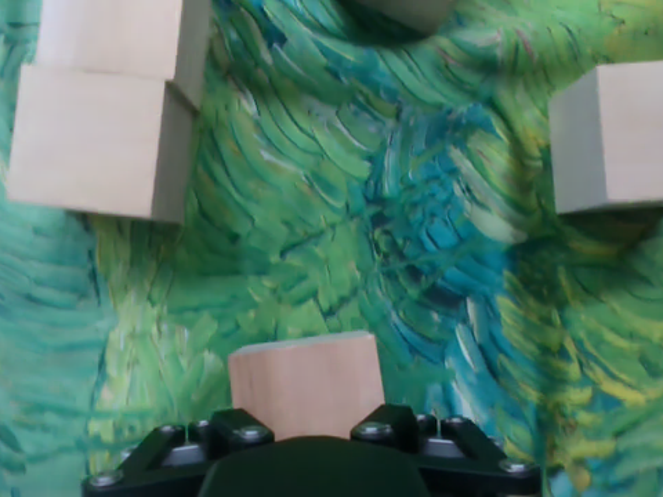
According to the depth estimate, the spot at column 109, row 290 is 31.4 cm from the camera.
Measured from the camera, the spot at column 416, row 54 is 29.7 cm away.
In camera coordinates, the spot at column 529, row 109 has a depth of 32.1 cm.
